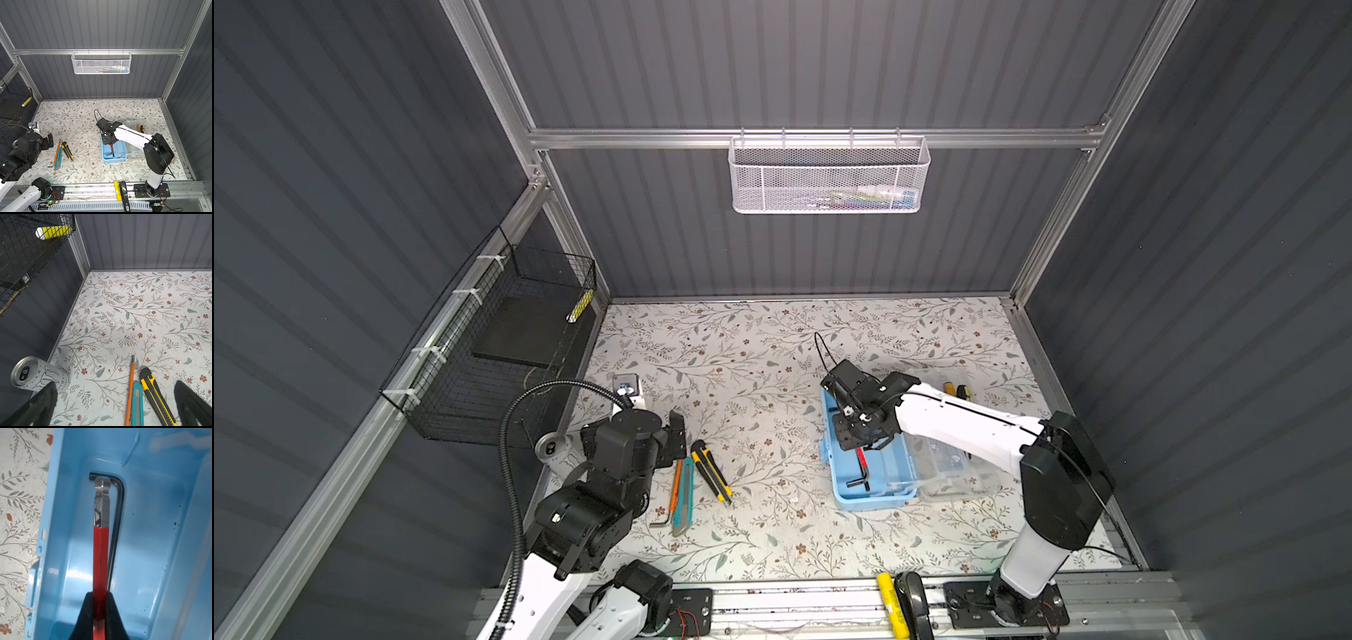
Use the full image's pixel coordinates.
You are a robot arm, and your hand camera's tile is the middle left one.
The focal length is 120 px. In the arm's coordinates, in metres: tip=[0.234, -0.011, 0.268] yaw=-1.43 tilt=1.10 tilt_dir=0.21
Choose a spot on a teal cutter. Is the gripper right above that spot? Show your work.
Teal cutter: at (136, 405)
Where the gripper would land: (127, 405)
Error right in the image ≈ 0.022 m
Error up in the image ≈ 0.001 m
Image right, in the arm's axes = (cos(yaw), sin(yaw)) = (cos(-1.43), sin(-1.43)) = (0.140, -0.990)
Image up, in the arm's axes = (-sin(yaw), cos(yaw)) = (0.990, 0.140)
Move = error right × image right + error up × image up = 0.022 × (0.140, -0.990) + 0.001 × (0.990, 0.140) = (0.004, -0.022) m
Goal = tip + move = (0.234, -0.011) + (0.004, -0.022) = (0.238, -0.033) m
Length of the move = √(0.004² + (-0.022)²) = 0.022 m
Lined up (within 0.02 m)? 0.022 ≥ 0.02, so no
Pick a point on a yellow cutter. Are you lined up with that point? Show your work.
Yellow cutter: at (154, 395)
Where the gripper would land: (127, 405)
Error right in the image ≈ 0.068 m
Error up in the image ≈ 0.019 m
Image right, in the arm's axes = (cos(yaw), sin(yaw)) = (cos(-1.43), sin(-1.43)) = (0.140, -0.990)
Image up, in the arm's axes = (-sin(yaw), cos(yaw)) = (0.990, 0.140)
Move = error right × image right + error up × image up = 0.068 × (0.140, -0.990) + 0.019 × (0.990, 0.140) = (0.028, -0.065) m
Goal = tip + move = (0.234, -0.011) + (0.028, -0.065) = (0.262, -0.076) m
Length of the move = √(0.028² + (-0.065)²) = 0.071 m
Lined up (within 0.02 m)? 0.071 ≥ 0.02, so no
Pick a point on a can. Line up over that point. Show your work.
Can: at (38, 374)
Where the gripper would land: (127, 405)
Error right in the image ≈ -0.167 m
Error up in the image ≈ 0.044 m
Image right, in the arm's axes = (cos(yaw), sin(yaw)) = (cos(-1.43), sin(-1.43)) = (0.140, -0.990)
Image up, in the arm's axes = (-sin(yaw), cos(yaw)) = (0.990, 0.140)
Move = error right × image right + error up × image up = -0.167 × (0.140, -0.990) + 0.044 × (0.990, 0.140) = (0.020, 0.171) m
Goal = tip + move = (0.234, -0.011) + (0.020, 0.171) = (0.254, 0.160) m
Length of the move = √(0.020² + 0.171²) = 0.172 m
Lined up before the move (within 0.02 m)? 0.172 ≥ 0.02, so no
